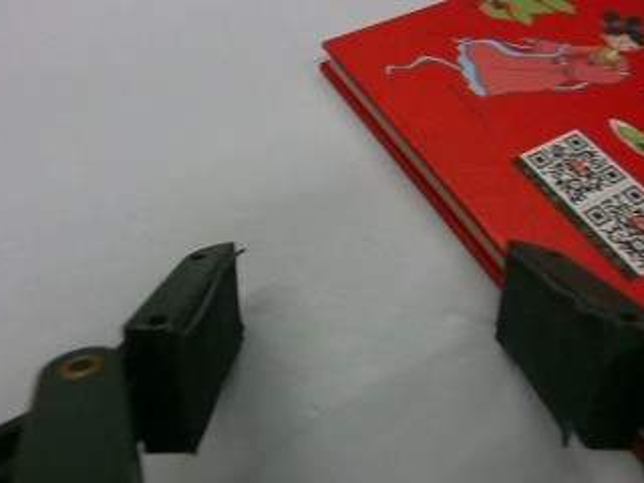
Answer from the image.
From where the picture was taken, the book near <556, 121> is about 12.2 centimetres away.
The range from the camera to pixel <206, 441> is 9.4 centimetres.
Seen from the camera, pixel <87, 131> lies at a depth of 14.4 centimetres.
